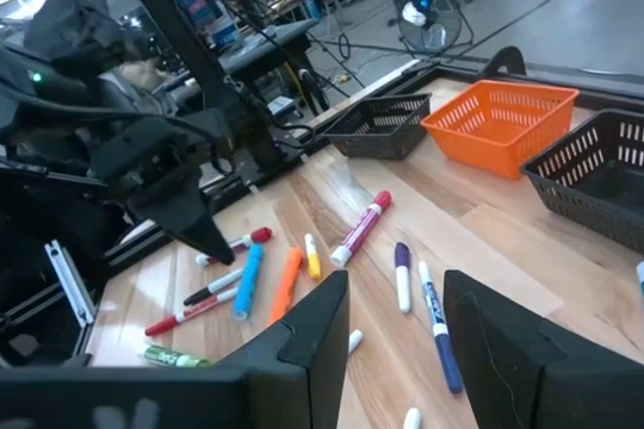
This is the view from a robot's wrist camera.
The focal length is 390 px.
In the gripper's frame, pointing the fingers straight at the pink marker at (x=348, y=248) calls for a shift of 2 cm to the left and 13 cm down.
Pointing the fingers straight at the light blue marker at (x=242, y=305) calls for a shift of 14 cm to the left and 19 cm down.
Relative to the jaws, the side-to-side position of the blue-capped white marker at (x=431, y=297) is 5 cm to the right.
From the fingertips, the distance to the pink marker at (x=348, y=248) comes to 33 cm.
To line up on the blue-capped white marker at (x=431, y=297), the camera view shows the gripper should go down.
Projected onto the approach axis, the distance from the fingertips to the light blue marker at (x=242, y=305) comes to 28 cm.
